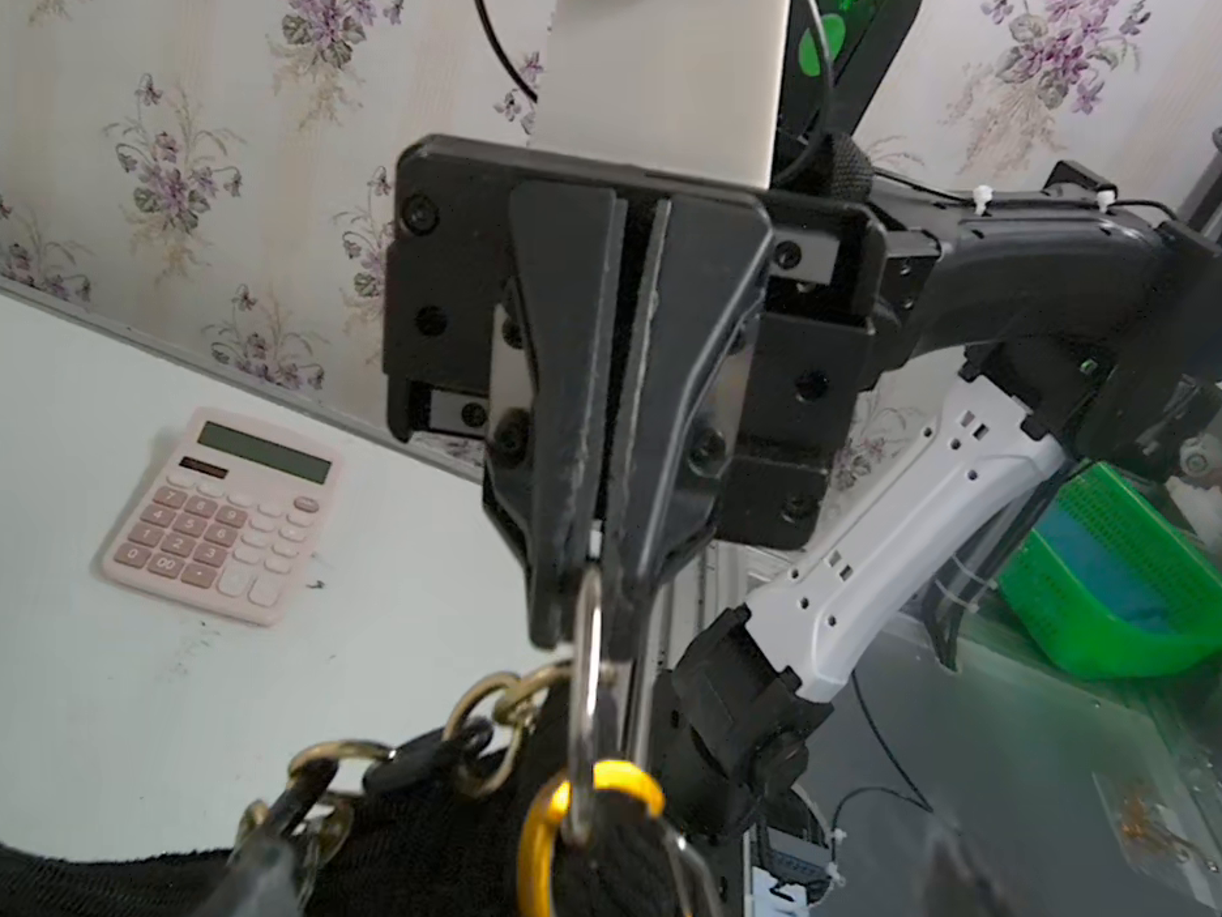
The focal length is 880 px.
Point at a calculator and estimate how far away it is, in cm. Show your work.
Pixel: (218, 529)
Edges: (189, 605), (255, 422)
Size in the image = sqrt((255 - 189)^2 + (605 - 422)^2) = 195 px
Physical size: about 14.6 cm
Depth = focal length * physical size / size in the image = 880 * 14.6 / 195 = 65.9 cm
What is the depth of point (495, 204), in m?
0.16
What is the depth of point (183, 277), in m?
0.83
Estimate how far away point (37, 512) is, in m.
0.59
